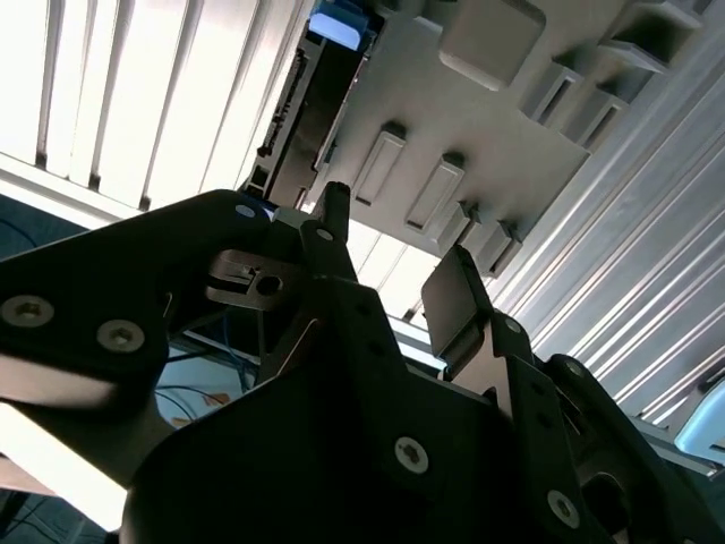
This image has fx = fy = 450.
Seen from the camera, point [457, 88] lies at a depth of 29.1 centimetres.
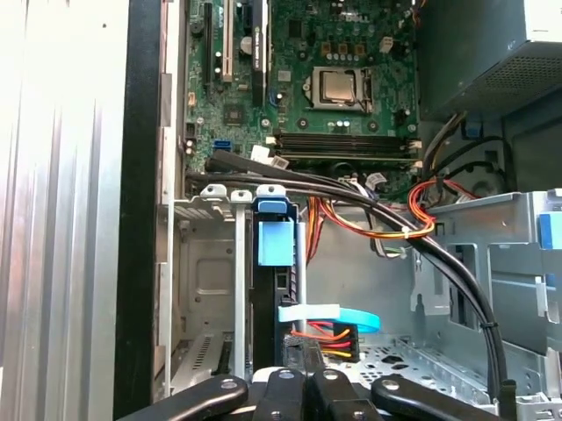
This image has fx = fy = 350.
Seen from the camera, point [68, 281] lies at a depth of 34.0 centimetres.
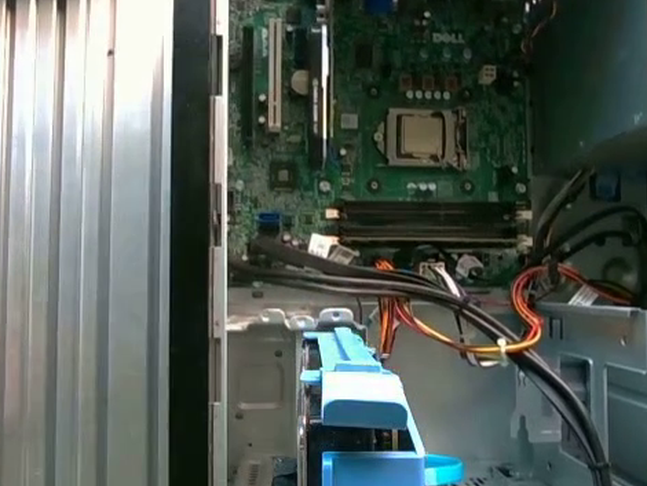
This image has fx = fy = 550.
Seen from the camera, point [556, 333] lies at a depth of 39.0 centimetres.
